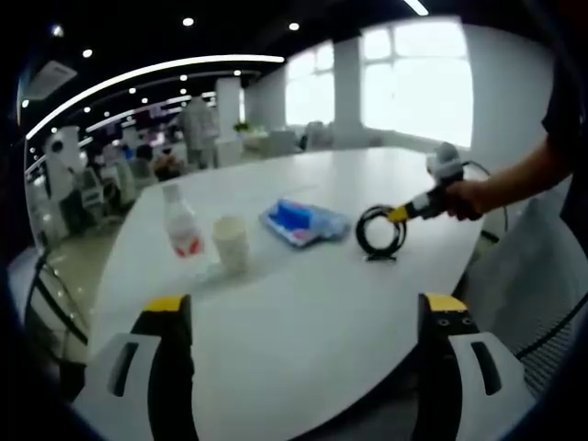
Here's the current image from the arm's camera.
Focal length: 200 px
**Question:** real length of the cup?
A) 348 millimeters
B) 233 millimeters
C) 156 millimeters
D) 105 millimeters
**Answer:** D

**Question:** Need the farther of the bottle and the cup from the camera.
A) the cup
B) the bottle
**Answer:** A

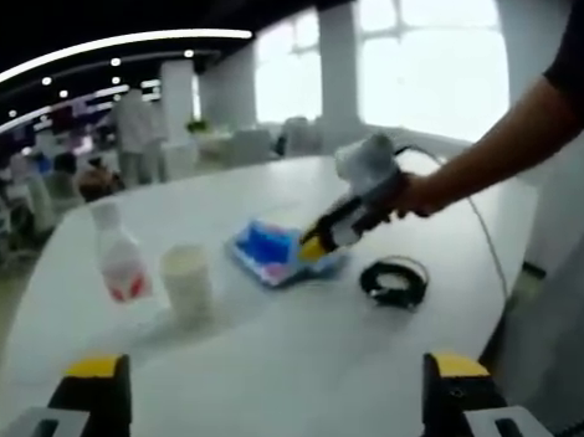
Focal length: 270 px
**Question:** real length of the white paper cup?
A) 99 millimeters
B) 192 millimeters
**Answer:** A

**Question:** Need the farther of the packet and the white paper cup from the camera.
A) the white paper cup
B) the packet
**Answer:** B

